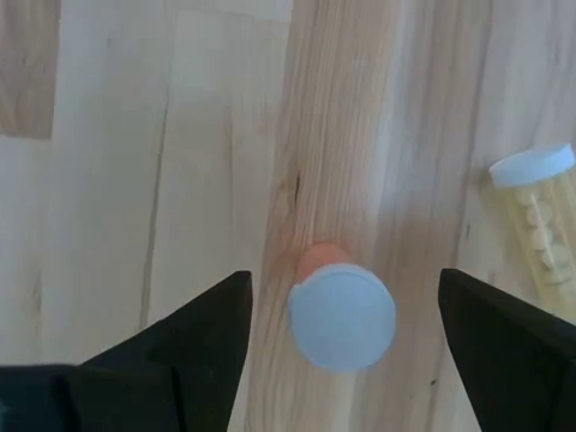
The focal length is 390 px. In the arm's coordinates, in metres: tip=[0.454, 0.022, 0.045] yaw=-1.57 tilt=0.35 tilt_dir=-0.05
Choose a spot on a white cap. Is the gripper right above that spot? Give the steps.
White cap: at (341, 315)
Going straight down, the gripper lands at: (338, 284)
Error right in the picture ~ -0.001 m
Error up in the picture ~ -0.005 m
Picture right, in the arm's axes = (cos(yaw), sin(yaw)) = (cos(-1.57), sin(-1.57)) = (0.001, -1.000)
Picture up, in the arm's axes = (-sin(yaw), cos(yaw)) = (1.000, 0.001)
Move = error right * picture right + error up * picture up = -0.001 * (0.001, -1.000) + (-0.005) * (1.000, 0.001) = (-0.005, 0.001) m
New position = tip + move = (0.454, 0.022) + (-0.005, 0.001) = (0.449, 0.023) m
Distance to move = sqrt((-0.005)**2 + 0.001**2) = 0.005 m
Lined up (within 0.02 m)? 0.005 < 0.02, so yes
